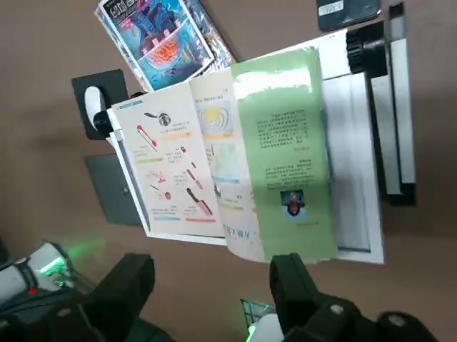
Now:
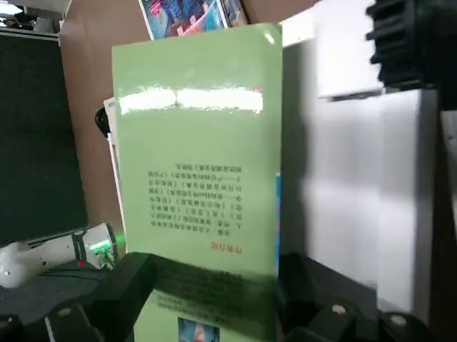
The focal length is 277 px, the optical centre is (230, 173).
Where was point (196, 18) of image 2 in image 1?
[170, 32]
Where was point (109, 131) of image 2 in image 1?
[112, 131]
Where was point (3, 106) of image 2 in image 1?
out of view
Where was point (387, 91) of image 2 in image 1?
[352, 73]
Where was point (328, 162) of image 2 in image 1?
[327, 106]
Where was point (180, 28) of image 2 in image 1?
[155, 39]
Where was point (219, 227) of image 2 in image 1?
[297, 139]
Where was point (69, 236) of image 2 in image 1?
[10, 268]
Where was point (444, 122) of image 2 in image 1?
[372, 82]
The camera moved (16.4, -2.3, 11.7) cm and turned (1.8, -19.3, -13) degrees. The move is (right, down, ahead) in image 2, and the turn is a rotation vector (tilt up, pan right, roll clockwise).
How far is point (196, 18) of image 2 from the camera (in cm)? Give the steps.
Match in image 1: (170, 32)
Lens distortion: small
Corrected for the turn = (170, 32) rotated by (-1.8, 19.3, 13) degrees = (296, 43)
Shift in x = 296 - 196 = 100 px
Pixels from centre = 296 - 230 = 66 px
Depth = (focal length * move right - pixels from centre * move ahead) / shift = (277 * 16.4 - 66 * 11.7) / 100 = (4542.8 - 772.2) / 100 = 3770.6 / 100 = 37.7 cm
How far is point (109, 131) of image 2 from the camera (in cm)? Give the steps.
Match in image 1: (112, 131)
Lens distortion: small
Corrected for the turn = (112, 131) rotated by (-1.8, 19.3, 13) degrees = (222, 129)
Shift in x = 222 - 109 = 113 px
Pixels from centre = 222 - 230 = -8 px
Depth = (focal length * move right - pixels from centre * move ahead) / shift = (277 * 16.4 - (-8) * 11.7) / 113 = (4542.8 - (-93.6)) / 113 = 4636.4 / 113 = 41.0 cm
